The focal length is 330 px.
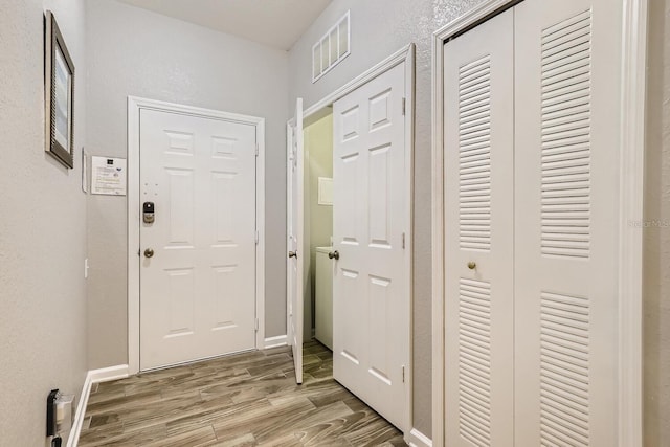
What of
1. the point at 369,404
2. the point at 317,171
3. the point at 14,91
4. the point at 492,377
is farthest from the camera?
the point at 317,171

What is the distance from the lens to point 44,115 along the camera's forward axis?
111 cm

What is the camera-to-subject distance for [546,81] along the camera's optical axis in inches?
46.0

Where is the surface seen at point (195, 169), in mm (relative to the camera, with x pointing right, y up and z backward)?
(-1187, 462, -2812)

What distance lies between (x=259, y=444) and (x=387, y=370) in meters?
0.80

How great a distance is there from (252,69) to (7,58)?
8.16 ft

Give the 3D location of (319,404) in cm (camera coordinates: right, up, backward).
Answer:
(-10, -117, -214)

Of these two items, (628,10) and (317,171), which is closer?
(628,10)

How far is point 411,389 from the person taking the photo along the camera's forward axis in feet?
5.76

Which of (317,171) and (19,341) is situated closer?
(19,341)

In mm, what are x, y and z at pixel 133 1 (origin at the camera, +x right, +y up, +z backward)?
(-1524, 1678, -2504)

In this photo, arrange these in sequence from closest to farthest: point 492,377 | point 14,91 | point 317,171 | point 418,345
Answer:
point 14,91 → point 492,377 → point 418,345 → point 317,171

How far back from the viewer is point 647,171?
3.03ft

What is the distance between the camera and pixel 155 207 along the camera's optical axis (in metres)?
2.66

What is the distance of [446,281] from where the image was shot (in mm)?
1565

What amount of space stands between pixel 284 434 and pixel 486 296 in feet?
4.40

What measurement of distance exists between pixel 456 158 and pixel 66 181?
1.81 m

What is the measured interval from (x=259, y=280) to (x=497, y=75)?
250 cm

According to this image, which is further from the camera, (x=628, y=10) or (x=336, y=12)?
(x=336, y=12)

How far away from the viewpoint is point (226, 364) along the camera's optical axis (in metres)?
2.76

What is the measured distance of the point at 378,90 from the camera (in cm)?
197

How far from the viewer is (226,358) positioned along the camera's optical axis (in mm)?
2891

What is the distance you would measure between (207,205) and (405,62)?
6.47 ft
